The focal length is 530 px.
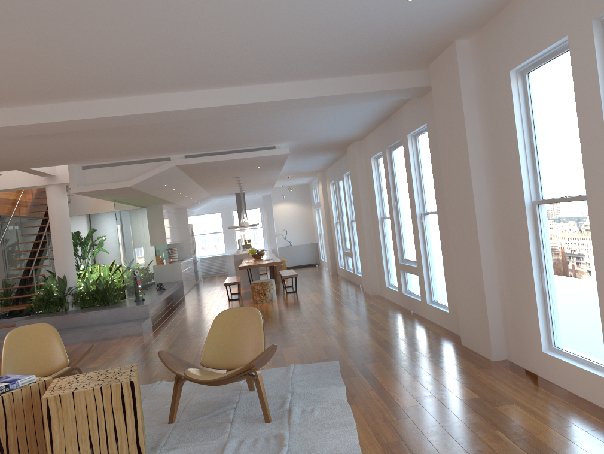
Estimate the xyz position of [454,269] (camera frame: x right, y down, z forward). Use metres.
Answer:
(1.51, 0.42, 5.26)

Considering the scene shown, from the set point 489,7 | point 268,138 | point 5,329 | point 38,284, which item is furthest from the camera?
point 38,284

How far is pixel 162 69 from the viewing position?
4.44 m

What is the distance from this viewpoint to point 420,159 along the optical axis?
6.61 m

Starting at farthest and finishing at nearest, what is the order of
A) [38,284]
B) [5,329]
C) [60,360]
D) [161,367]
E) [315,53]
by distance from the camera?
[38,284]
[5,329]
[161,367]
[60,360]
[315,53]

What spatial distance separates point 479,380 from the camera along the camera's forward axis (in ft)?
13.6

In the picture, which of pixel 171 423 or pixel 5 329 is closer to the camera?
pixel 171 423

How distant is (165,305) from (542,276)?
8.86 meters

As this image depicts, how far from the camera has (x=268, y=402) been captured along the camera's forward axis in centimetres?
421

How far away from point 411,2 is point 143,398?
3.87 m

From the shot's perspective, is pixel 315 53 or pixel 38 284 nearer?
pixel 315 53

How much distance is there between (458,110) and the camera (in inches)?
185

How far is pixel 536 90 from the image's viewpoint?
3.87 metres

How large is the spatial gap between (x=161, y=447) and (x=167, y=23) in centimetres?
280

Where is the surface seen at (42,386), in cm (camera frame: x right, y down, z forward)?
(-177, 108, 361)

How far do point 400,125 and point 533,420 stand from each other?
172 inches

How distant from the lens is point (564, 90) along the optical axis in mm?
3547

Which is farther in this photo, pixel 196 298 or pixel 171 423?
pixel 196 298

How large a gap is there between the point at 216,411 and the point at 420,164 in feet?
13.0

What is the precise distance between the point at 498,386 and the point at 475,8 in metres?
2.80

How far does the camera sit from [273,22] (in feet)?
12.2

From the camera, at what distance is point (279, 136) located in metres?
7.82

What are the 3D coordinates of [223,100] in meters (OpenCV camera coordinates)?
(-0.78, -1.24, 5.23)
